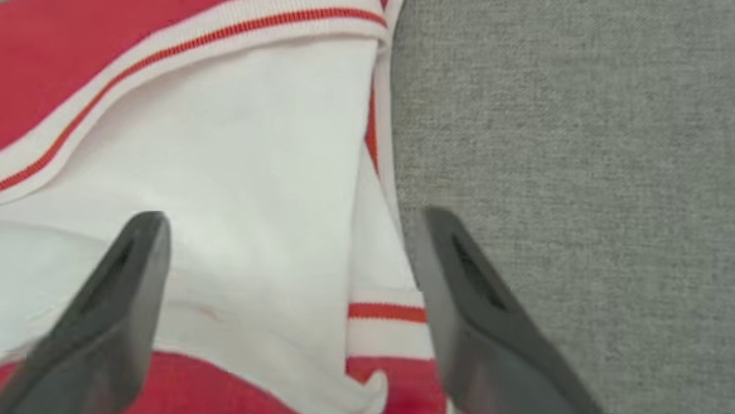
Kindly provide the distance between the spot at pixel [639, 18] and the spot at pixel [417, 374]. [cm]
Looks like 11 centimeters.
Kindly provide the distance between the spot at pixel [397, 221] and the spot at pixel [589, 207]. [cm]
Looks like 5 centimeters.
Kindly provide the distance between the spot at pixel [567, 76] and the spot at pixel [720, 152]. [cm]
Looks like 4 centimeters.
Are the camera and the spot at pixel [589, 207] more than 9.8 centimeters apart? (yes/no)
Yes.
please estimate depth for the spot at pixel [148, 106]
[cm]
It's about 17 centimeters away.
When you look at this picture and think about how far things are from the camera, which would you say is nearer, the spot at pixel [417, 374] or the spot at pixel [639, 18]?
The spot at pixel [417, 374] is in front.
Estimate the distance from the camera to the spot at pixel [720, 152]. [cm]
Its depth is about 16 centimeters.
